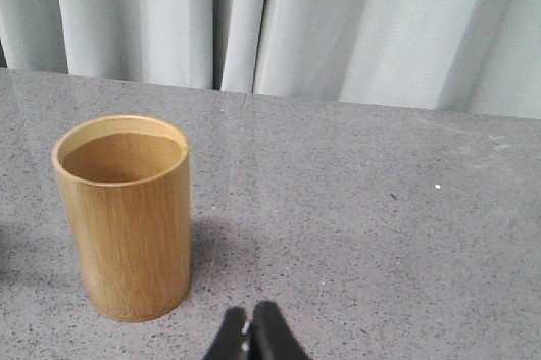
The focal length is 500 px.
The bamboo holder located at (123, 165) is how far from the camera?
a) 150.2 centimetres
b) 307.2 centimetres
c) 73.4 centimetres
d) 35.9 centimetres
d
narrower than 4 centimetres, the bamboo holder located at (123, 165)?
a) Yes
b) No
b
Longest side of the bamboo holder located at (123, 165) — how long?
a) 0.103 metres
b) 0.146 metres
b
